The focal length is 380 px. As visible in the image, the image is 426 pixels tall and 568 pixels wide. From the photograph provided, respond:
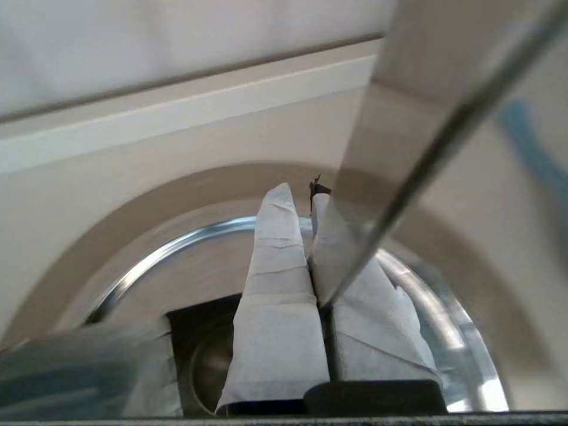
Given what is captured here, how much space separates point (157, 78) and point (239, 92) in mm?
56

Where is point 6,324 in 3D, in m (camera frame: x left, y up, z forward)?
(0.155, -0.062, 0.206)

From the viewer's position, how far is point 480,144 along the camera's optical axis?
277mm

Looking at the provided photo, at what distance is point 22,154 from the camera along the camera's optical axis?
23.7cm

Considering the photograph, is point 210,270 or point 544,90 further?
point 544,90

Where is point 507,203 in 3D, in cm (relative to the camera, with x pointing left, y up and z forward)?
(-15.1, 0.6, 25.9)

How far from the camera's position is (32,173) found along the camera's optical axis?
24.4cm

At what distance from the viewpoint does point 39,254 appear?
0.22 metres

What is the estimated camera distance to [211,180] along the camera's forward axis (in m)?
0.25

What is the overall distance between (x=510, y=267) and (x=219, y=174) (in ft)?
0.64

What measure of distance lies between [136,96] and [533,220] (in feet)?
0.89

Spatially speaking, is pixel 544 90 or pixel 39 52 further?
pixel 544 90

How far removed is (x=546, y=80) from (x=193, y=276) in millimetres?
306

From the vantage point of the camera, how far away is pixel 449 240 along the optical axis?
246 millimetres

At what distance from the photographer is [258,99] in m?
0.26

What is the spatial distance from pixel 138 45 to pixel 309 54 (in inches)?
4.54

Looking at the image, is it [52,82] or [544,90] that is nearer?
[52,82]

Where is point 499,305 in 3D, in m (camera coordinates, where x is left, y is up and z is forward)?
(-0.130, -0.056, 0.231)

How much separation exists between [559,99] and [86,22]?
0.33 metres

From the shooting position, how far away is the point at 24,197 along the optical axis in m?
0.24

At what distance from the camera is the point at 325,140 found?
0.26 m
